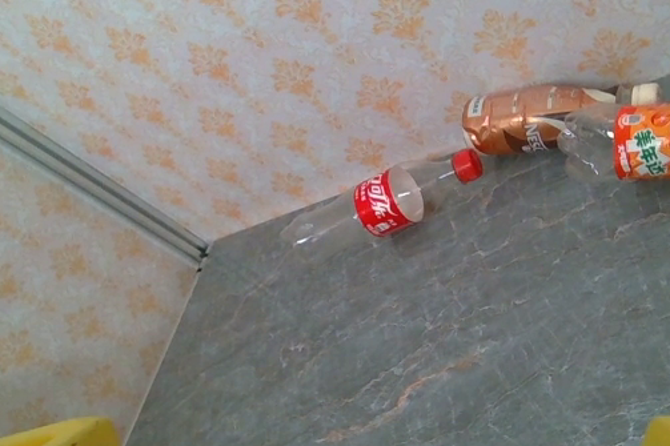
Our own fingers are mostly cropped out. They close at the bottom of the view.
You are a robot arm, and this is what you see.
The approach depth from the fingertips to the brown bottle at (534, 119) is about 385 mm.
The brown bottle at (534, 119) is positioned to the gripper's right.
